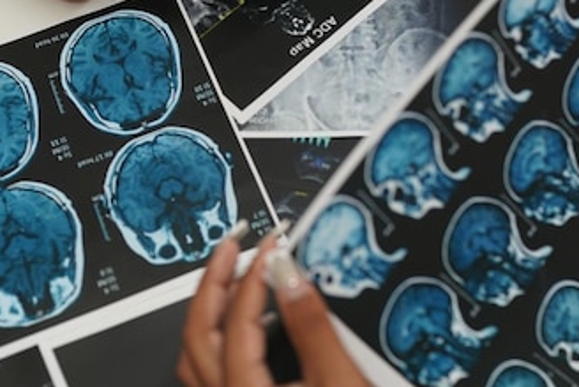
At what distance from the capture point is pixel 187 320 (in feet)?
1.88

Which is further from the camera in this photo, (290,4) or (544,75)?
(290,4)

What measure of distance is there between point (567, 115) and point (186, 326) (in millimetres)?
281

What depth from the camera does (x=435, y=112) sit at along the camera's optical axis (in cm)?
54

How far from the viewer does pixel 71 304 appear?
0.65 meters

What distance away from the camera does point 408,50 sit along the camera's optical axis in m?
0.73

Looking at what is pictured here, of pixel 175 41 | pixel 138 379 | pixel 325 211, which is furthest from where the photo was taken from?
pixel 175 41

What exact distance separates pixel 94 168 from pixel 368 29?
24cm

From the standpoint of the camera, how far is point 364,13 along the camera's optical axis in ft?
2.45

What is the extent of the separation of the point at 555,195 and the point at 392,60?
0.18 m

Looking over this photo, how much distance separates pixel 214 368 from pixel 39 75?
301 mm

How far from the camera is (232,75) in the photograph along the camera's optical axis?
0.73m

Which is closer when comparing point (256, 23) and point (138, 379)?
point (138, 379)

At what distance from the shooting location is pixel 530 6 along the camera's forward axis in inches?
22.5

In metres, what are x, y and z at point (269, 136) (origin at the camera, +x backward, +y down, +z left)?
(-0.70, -0.04, 0.02)

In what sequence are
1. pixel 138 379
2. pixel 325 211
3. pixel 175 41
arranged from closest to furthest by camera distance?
1. pixel 325 211
2. pixel 138 379
3. pixel 175 41

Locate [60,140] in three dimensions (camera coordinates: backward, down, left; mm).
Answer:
(-704, -40, 173)

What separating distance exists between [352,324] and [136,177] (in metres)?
0.23

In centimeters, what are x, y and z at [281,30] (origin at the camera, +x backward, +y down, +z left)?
(-74, -13, 1)

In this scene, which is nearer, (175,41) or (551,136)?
(551,136)

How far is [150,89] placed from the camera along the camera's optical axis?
28.4 inches

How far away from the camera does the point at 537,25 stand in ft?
1.91

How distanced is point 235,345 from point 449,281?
139mm
